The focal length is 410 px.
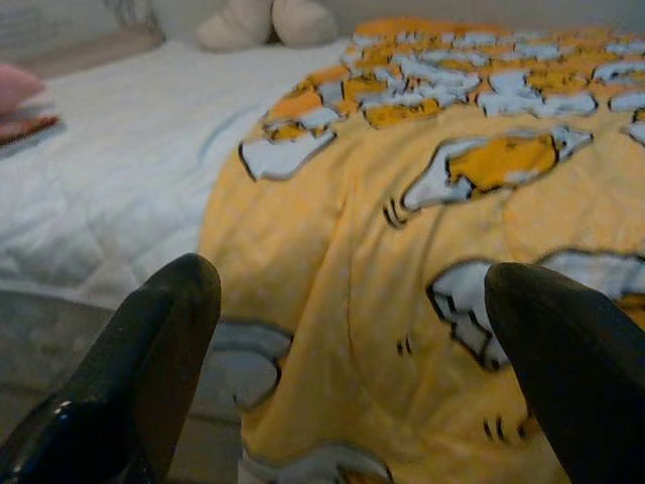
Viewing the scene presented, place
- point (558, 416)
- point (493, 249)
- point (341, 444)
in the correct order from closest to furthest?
point (558, 416) < point (493, 249) < point (341, 444)

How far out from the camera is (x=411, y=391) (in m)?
0.414

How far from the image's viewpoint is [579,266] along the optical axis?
361mm

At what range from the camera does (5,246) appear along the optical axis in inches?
19.87

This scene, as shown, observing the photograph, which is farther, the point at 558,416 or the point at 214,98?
the point at 214,98

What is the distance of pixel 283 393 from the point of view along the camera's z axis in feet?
1.494

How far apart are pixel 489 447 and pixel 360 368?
0.465 ft

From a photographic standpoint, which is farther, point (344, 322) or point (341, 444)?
point (341, 444)

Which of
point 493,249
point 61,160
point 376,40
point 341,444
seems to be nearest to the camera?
point 493,249

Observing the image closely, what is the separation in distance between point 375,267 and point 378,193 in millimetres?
84

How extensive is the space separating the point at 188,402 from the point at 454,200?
38.2 cm

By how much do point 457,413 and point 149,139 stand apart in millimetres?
592

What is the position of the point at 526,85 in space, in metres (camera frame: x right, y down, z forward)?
(0.359, -0.270, 0.718)

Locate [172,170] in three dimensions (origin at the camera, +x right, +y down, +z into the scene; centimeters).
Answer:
(-20.6, -9.2, 55.9)

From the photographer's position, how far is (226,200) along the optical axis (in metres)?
0.471

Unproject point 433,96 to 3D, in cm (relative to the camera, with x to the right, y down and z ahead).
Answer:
(18.8, -24.1, 69.2)

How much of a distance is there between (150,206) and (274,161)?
161 mm

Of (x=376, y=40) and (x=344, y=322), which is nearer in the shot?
(x=344, y=322)

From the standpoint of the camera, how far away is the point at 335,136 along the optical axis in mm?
534

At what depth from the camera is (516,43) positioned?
106.6 cm

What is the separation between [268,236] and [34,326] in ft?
1.188

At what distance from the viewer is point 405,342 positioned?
0.398 metres

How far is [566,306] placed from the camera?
74 millimetres
